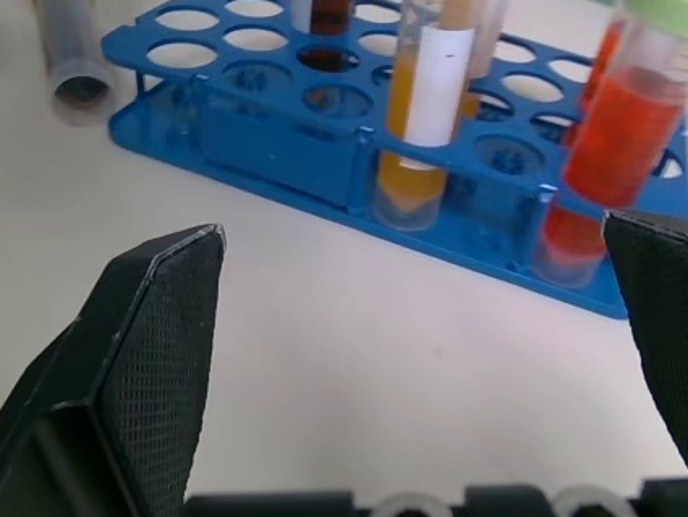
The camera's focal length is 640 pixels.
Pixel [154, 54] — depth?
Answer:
~30.3 cm
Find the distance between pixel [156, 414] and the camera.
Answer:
~7.4 cm
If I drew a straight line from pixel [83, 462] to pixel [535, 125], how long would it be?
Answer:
~24.9 cm
